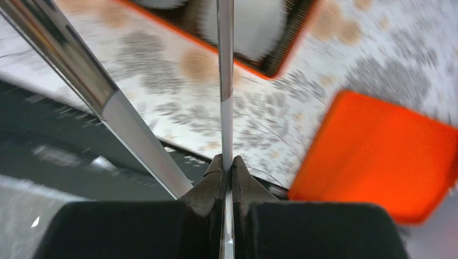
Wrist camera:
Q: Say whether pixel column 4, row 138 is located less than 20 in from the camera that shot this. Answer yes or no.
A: Yes
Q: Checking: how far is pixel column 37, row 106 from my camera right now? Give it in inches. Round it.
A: 11 in
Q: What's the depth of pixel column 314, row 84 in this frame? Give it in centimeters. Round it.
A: 33 cm
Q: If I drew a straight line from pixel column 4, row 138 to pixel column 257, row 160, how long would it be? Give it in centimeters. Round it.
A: 32 cm
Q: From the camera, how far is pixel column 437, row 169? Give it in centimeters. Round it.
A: 44 cm
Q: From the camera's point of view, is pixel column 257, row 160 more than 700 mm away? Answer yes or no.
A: No
